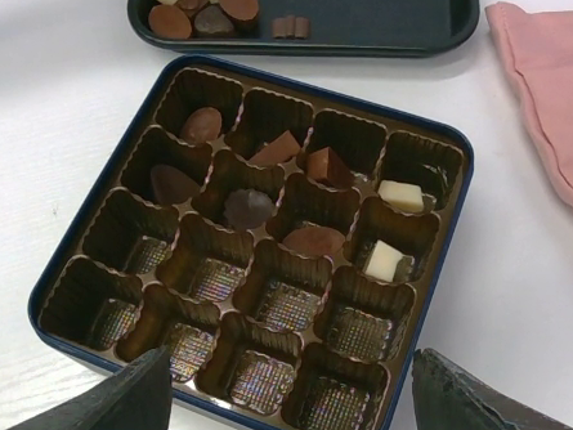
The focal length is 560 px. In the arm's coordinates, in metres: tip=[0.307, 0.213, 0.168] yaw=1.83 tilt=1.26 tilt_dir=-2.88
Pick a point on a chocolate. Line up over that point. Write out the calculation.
Chocolate: at (201, 128)
Going straight down, the gripper lands at: (293, 421)
Gap right in the image ≈ -0.058 m
Gap up in the image ≈ 0.182 m
Image right, in the arm's axes = (cos(yaw), sin(yaw)) = (cos(1.83), sin(1.83)) = (-0.256, 0.967)
Image up, in the arm's axes = (-sin(yaw), cos(yaw)) = (-0.967, -0.256)
Move = gap right * image right + gap up * image up = -0.058 * (-0.256, 0.967) + 0.182 * (-0.967, -0.256) = (-0.161, -0.103) m
New position = tip + move = (0.307, 0.213) + (-0.161, -0.103) = (0.146, 0.110) m
Length of the move = sqrt((-0.161)^2 + (-0.103)^2) = 0.191 m
Lined up before the move (within 0.02 m)? 0.191 >= 0.02, so no
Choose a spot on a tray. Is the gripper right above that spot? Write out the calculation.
Tray: at (285, 332)
Going straight down, the gripper lands at: (293, 421)
Gap right in the image ≈ -0.005 m
Gap up in the image ≈ 0.044 m
Image right, in the arm's axes = (cos(yaw), sin(yaw)) = (cos(1.83), sin(1.83)) = (-0.256, 0.967)
Image up, in the arm's axes = (-sin(yaw), cos(yaw)) = (-0.967, -0.256)
Move = gap right * image right + gap up * image up = -0.005 * (-0.256, 0.967) + 0.044 * (-0.967, -0.256) = (-0.041, -0.016) m
New position = tip + move = (0.307, 0.213) + (-0.041, -0.016) = (0.266, 0.197) m
Length of the move = sqrt((-0.041)^2 + (-0.016)^2) = 0.044 m
Lined up (within 0.02 m)? 0.044 >= 0.02, so no
